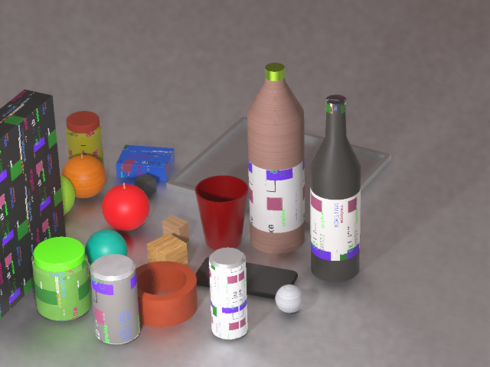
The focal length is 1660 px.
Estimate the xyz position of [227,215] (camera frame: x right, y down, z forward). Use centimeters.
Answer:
(-2.8, 5.1, 260.4)

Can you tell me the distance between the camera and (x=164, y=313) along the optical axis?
246.3 centimetres

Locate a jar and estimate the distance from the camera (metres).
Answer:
[61,279], 2.447 metres

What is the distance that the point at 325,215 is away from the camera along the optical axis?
98.62 inches

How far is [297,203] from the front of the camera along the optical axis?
2603 millimetres

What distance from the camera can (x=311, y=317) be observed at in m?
2.49

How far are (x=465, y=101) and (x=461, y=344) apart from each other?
0.75 meters

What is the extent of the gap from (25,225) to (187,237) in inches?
11.39

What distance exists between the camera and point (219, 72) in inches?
125.04

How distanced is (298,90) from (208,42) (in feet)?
0.89

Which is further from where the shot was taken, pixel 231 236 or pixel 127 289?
pixel 231 236

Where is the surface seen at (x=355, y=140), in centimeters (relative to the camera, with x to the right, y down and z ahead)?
(19.6, -7.7, 294.0)

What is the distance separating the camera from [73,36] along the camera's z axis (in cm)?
332.4

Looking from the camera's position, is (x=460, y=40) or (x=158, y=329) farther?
(x=460, y=40)

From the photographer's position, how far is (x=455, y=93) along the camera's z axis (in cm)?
308.0

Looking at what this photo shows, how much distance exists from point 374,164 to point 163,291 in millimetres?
506

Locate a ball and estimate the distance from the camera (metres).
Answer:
[289, 298], 2.471 metres

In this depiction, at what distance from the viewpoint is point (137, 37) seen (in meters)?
3.31
